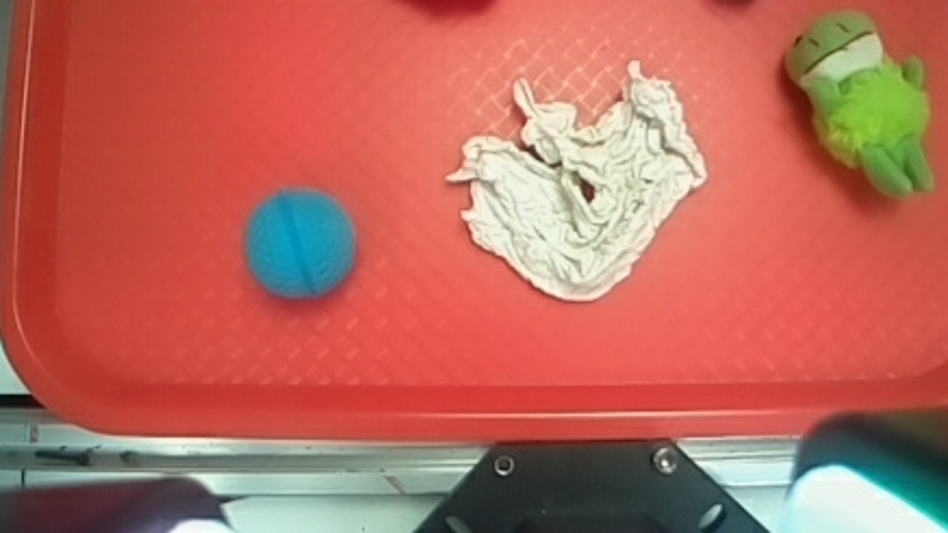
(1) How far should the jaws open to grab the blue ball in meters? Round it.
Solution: approximately 0.04 meters
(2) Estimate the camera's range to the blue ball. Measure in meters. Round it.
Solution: approximately 0.27 meters
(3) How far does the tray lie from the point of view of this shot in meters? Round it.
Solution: approximately 0.30 meters
